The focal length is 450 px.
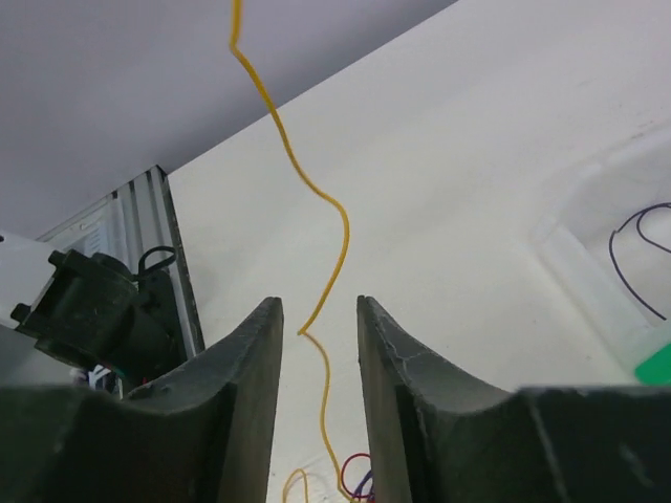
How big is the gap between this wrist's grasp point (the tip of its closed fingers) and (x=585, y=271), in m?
0.245

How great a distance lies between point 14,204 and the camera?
61.9 centimetres

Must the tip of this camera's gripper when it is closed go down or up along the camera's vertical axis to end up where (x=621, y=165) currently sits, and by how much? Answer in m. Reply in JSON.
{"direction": "up", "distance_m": 0.077}

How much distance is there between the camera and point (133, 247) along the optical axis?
57.1 cm

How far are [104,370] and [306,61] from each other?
47.8 cm

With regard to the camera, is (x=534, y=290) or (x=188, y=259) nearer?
(x=534, y=290)

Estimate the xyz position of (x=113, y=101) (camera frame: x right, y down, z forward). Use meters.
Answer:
(-0.289, -0.196, 0.580)

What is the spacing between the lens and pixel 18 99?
53.4cm

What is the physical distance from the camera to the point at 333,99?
59.4 centimetres

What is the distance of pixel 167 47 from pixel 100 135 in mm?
152

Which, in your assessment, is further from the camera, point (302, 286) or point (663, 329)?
point (302, 286)

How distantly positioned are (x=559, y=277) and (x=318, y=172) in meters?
0.282

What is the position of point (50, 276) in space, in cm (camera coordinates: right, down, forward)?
(-21.5, 1.9, 33.4)

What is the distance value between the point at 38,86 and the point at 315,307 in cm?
43.8

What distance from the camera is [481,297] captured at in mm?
374

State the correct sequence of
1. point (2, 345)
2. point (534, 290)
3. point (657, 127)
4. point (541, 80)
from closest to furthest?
point (534, 290) → point (657, 127) → point (541, 80) → point (2, 345)

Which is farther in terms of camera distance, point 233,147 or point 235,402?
point 233,147

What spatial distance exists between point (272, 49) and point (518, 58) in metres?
0.313

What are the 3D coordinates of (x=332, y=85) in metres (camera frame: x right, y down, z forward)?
(-0.004, -0.224, 0.611)

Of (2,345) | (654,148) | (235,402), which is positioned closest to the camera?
(235,402)

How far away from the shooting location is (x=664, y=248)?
1.111 feet

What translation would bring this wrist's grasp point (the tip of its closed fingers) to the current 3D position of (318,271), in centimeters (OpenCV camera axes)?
(-1.1, 0.3, 29.9)

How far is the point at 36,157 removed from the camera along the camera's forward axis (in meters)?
0.588

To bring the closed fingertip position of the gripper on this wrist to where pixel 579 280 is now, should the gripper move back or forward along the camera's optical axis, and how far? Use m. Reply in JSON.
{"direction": "forward", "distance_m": 0.172}

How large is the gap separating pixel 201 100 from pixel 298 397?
440mm

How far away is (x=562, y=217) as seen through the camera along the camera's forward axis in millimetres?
339

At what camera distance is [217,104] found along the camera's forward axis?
2.084ft
